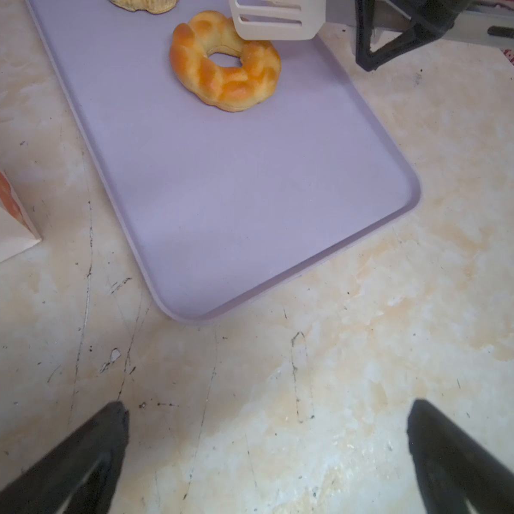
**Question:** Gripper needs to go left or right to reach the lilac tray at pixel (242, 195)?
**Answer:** left

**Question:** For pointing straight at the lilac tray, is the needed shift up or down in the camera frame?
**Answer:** up

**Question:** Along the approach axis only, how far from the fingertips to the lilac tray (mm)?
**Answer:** 182 mm

